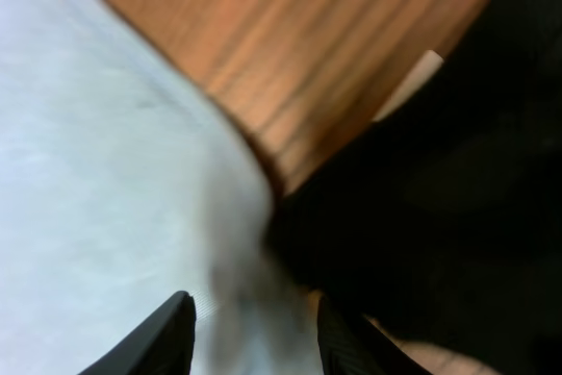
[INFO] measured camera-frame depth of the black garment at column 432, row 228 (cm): 10.4
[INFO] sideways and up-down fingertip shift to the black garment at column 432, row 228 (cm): 5.5 right and 1.6 up
